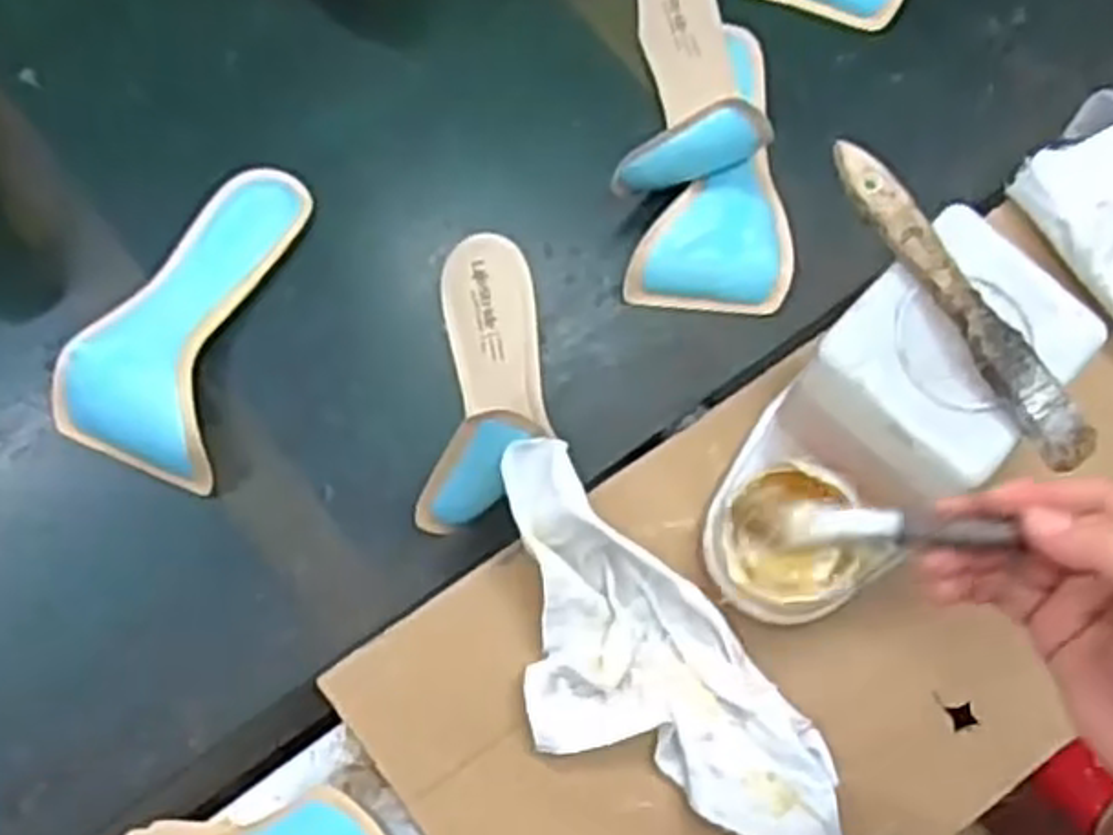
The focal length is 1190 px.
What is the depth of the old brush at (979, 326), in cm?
52.8
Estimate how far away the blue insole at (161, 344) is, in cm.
63.1
